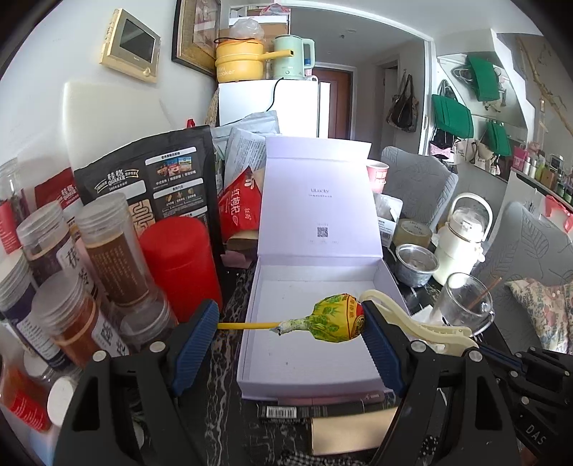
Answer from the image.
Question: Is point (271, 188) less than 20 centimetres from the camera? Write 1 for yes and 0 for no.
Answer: 0

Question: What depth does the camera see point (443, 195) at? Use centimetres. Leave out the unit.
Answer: 51.4

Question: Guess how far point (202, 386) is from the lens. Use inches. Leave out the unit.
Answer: 8.9

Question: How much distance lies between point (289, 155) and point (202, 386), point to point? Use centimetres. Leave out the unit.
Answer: 45.3

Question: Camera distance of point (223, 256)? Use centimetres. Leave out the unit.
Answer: 41.9

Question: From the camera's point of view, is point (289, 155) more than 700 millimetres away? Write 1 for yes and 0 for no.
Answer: 0

